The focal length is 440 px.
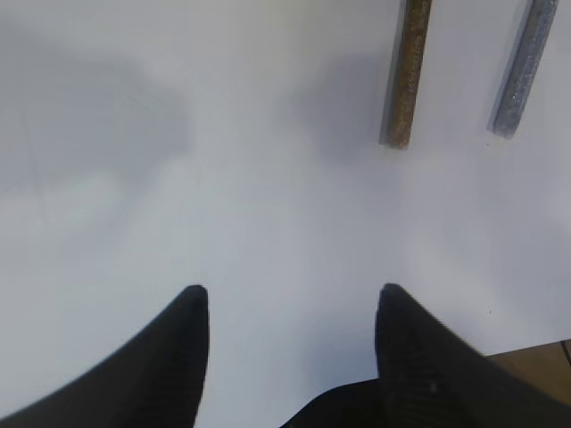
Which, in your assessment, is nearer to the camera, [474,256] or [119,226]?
[119,226]

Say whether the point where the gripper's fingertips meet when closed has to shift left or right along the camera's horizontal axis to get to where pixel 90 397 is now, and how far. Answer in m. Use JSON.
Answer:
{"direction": "left", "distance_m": 0.033}

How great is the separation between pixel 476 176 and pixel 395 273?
8.7 cm

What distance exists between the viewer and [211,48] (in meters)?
0.244

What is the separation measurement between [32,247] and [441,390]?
22.6cm

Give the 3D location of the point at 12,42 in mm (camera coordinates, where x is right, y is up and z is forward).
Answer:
(-136, 78, 220)

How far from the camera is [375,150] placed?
0.279m

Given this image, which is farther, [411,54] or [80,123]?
[411,54]

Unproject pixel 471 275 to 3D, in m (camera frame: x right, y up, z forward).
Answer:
(0.131, -0.053, 0.311)

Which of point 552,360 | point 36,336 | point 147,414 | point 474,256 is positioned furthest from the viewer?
point 552,360

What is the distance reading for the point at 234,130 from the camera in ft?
0.832

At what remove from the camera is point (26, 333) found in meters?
0.240

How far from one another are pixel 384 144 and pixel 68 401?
0.241 meters

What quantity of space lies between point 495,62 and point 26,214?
297 millimetres

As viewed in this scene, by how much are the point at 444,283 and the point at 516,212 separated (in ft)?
0.237

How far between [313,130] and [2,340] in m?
0.208

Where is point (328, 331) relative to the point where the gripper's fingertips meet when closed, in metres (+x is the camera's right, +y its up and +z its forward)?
(0.026, -0.054, 0.167)

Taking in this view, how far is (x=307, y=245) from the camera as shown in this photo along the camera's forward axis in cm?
27.5

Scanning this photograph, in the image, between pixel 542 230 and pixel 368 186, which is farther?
pixel 542 230

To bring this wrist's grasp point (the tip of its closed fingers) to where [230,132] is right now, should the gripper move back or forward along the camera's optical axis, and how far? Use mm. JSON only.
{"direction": "forward", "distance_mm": 133}

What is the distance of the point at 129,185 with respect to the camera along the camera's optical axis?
24.3cm

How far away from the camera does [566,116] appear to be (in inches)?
12.32

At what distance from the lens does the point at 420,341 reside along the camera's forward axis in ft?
0.289

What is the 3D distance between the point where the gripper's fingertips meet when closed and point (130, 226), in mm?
155

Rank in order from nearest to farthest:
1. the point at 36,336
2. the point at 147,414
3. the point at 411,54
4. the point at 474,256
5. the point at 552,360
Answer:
the point at 147,414
the point at 36,336
the point at 411,54
the point at 474,256
the point at 552,360

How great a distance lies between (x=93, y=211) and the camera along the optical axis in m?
0.240

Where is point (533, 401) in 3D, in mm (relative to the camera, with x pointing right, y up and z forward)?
(38, -31, 68)
